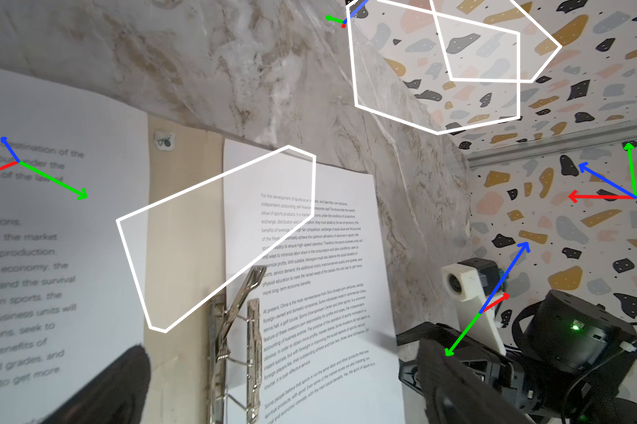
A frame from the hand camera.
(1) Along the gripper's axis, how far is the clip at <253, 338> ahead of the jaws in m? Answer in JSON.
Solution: {"result_m": 0.059}
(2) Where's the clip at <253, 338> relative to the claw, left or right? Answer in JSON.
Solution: {"result": "left"}
